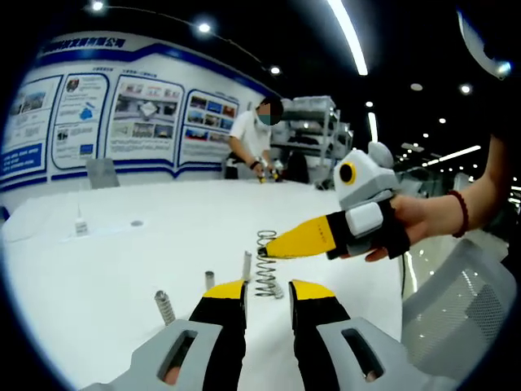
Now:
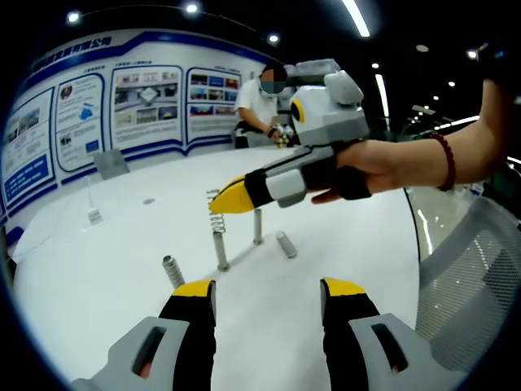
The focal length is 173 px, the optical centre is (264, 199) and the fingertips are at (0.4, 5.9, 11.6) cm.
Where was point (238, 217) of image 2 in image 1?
[227, 256]
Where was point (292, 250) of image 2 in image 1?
[279, 291]
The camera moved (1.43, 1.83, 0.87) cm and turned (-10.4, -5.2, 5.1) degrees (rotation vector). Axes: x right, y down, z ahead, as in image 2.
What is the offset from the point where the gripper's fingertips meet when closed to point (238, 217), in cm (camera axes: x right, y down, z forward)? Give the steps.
Match in image 1: (227, 256)
Lens distortion: too large to triangulate
Estimated depth ≈ 34.8 cm
Right of the camera = (x − centre x) × depth / focal length = (238 − 264) × 34.8 / 173 = -5.2 cm
Down from the camera = (y − centre y) × depth / focal length = (217 − 199) × 34.8 / 173 = 3.6 cm
Offset = (right, down, depth) − fingertips = (-5.2, 3.6, 34.8) − (0.4, 5.9, 11.6) = (-5.6, -2.3, 23.2) cm
If I closed now, would that point be between the fingertips? no
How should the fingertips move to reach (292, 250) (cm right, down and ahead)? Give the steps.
Match in image 1: (279, 291)
Lens distortion: small
With the camera's turn undone = (279, 291) rotated by (10.4, 5.2, -5.1) degrees = (300, 253)
Disparity in x = 300 − 292 = 8 px, too small to triangulate
Estimated depth ≈ 24.3 cm
Right of the camera ≈ 4.0 cm
Down from the camera ≈ 7.5 cm
Offset = (right, down, depth) − fingertips = (4.0, 7.5, 24.3) − (0.4, 5.9, 11.6) = (3.6, 1.6, 12.7) cm
If I closed now, would that point be between the fingertips? no
